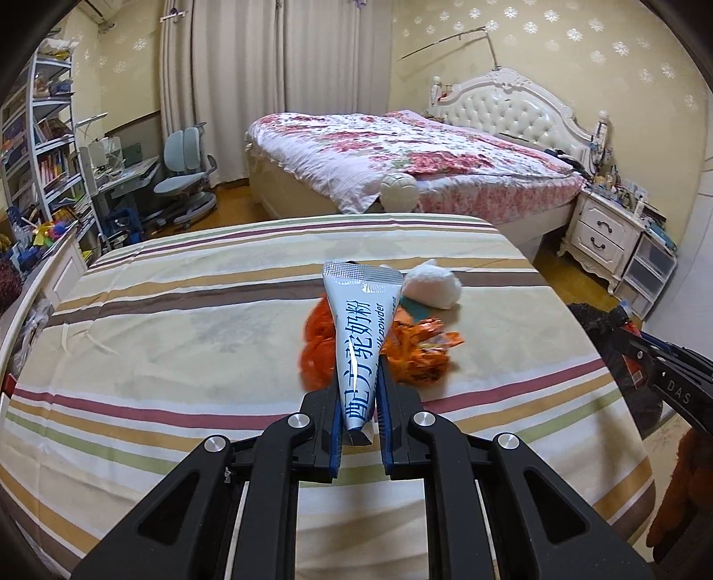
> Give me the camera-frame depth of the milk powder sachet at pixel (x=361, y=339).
approximately 10.4 cm
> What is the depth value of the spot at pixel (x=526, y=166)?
approximately 99.8 cm
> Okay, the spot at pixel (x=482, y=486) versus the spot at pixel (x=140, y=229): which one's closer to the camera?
the spot at pixel (x=482, y=486)
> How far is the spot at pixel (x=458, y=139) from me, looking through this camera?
approximately 136.8 cm
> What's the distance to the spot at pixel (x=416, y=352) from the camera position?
approximately 17.8 cm
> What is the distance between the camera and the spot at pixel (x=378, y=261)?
approximately 31.3 cm
